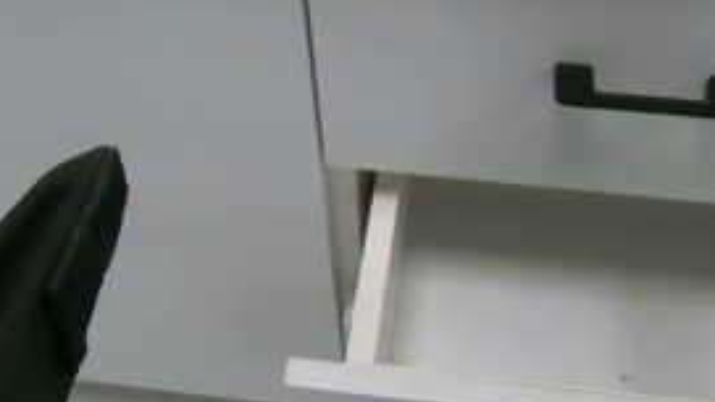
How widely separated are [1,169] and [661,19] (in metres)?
0.39

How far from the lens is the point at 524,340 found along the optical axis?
2.400 feet

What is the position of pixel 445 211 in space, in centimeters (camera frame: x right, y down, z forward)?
(8.4, 1.1, 80.4)

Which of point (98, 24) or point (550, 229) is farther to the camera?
point (550, 229)

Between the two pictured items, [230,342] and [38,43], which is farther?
[230,342]

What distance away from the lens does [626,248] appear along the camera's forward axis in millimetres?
777

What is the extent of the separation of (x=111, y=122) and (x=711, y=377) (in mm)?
523

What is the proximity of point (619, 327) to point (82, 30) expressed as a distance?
51.2cm

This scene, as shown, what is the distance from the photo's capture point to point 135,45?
1.438 feet

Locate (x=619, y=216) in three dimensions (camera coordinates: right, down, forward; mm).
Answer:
(248, 15, 796)

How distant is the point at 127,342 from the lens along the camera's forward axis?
0.69 m

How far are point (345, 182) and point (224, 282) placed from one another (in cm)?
14.4

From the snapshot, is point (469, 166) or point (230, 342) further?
point (230, 342)

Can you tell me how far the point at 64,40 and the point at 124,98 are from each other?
0.04 meters

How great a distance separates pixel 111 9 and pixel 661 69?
0.27 meters

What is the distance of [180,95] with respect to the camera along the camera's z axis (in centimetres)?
46.4

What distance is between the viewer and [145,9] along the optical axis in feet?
1.37

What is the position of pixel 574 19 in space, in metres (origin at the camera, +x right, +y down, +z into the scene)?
(0.101, -0.084, 0.396)

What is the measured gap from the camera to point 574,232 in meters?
0.79

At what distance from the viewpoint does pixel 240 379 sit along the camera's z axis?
741 mm

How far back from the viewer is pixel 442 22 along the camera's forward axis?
0.41 m
